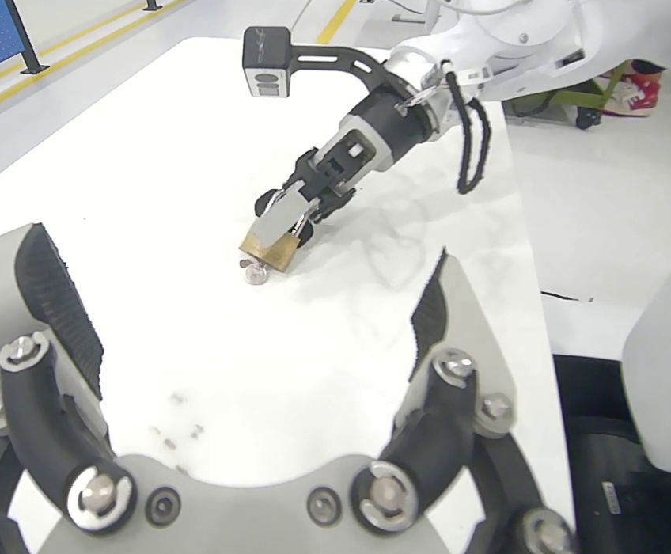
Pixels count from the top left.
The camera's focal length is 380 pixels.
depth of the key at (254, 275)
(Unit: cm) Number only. 32.0
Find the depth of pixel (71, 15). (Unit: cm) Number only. 203.4
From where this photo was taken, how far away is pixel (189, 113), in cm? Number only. 50.2
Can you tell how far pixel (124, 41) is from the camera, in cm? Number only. 226.4
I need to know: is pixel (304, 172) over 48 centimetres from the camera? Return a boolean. false
